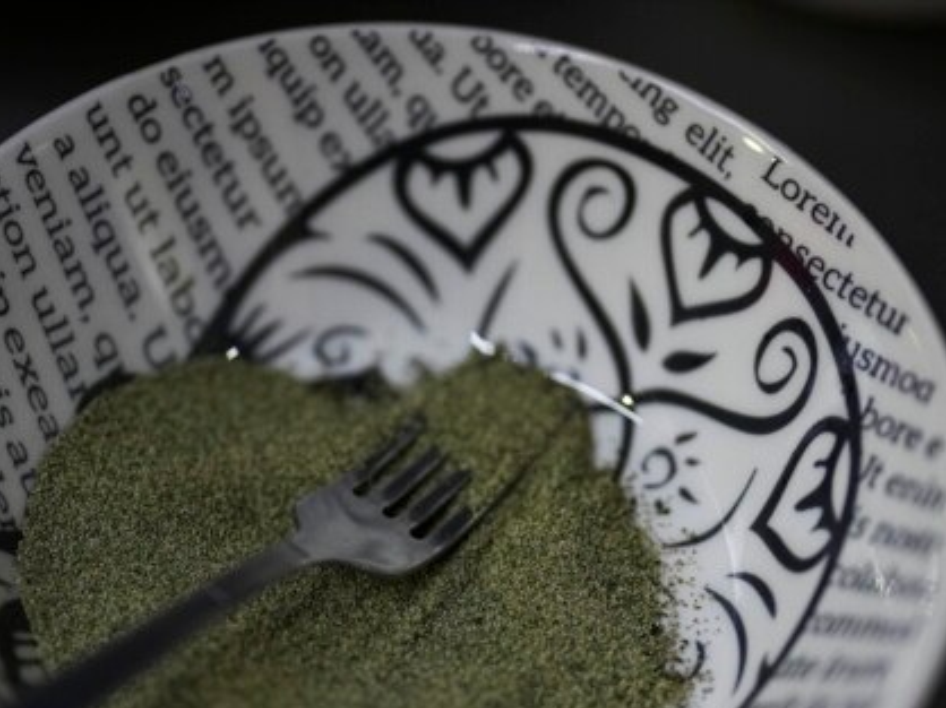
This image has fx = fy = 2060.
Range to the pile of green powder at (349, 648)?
~37.8 cm
